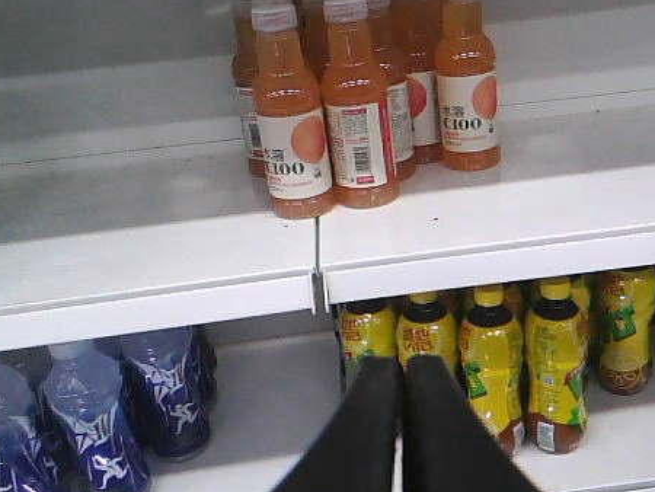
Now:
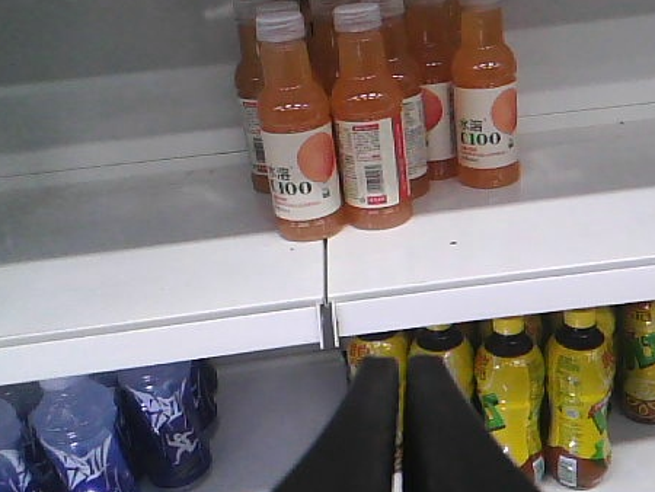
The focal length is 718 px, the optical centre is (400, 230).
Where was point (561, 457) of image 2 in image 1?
[539, 423]
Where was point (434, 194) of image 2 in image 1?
[419, 176]
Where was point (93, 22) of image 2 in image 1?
[97, 16]
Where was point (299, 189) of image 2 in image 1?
[292, 170]
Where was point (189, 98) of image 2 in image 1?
[188, 88]
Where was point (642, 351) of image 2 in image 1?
[617, 325]
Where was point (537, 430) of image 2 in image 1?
[517, 397]
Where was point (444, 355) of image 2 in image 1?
[430, 328]
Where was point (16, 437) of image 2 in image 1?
[28, 405]
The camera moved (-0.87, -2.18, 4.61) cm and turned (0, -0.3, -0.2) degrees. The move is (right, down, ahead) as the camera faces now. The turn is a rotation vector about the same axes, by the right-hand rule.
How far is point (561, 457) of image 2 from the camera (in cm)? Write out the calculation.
In image 1: (539, 423)
Lens distortion: small
Corrected for the turn = (539, 423) rotated by (0, 0.3, 0.2) degrees = (542, 424)
Shift in y = 424 - 457 = -33 px
Pixels from centre = 424 - 230 = 194 px
Depth = (focal length × move down - pixels from centre × move ahead) / shift = (718 × (-2.18) - 194 × 4.61) / (-33) = (-1565.24 - 894.34) / (-33) = -2459.58 / (-33) = 74.5 cm
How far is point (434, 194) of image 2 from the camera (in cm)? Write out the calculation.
In image 1: (419, 176)
Lens distortion: small
Corrected for the turn = (419, 176) rotated by (0, 0.3, 0.2) degrees = (423, 176)
Shift in y = 176 - 194 = -18 px
Pixels from centre = 176 - 230 = -54 px
Depth = (focal length × move down - pixels from centre × move ahead) / shift = (718 × (-2.18) - (-54) × 4.61) / (-18) = (-1565.24 - (-248.94)) / (-18) = -1316.3 / (-18) = 73.1 cm
